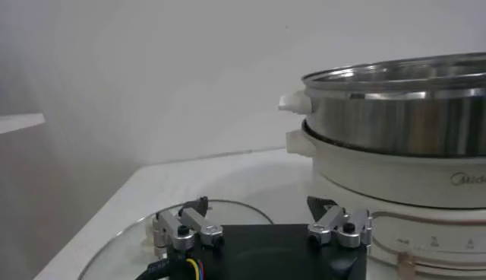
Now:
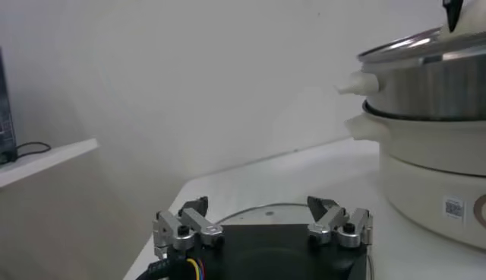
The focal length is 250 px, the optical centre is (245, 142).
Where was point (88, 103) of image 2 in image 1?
[41, 74]
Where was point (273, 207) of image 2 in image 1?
[214, 203]
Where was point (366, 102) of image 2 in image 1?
[305, 120]
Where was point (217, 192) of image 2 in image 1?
[166, 182]
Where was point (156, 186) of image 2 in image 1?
[107, 168]
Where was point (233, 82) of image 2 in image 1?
[197, 77]
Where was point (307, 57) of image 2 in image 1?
[270, 64]
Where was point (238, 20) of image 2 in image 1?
[209, 17]
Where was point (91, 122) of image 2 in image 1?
[43, 94]
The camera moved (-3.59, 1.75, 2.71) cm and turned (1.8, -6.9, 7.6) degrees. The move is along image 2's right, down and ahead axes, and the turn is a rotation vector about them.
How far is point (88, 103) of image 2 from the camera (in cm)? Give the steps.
Match in image 1: (41, 74)
Lens distortion: small
Corrected for the turn = (41, 74) rotated by (-1.8, 6.9, -7.6) degrees = (82, 111)
Disparity in y = 111 - 103 = 8 px, too small to triangulate
Depth ~ 70.3 cm
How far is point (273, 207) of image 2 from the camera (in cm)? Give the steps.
Match in image 1: (214, 203)
Lens distortion: small
Corrected for the turn = (214, 203) rotated by (-1.8, 6.9, -7.6) degrees = (253, 213)
Disparity in x = 253 - 273 = -20 px
Pixels from centre = 253 - 245 = 8 px
Depth = (focal length * move right - pixels from centre * move ahead) / disparity = (250 * (-3.59) - 8 * 2.71) / (-20) = (-897.5 - 21.68) / (-20) = -919.18 / (-20) = 46.0 cm
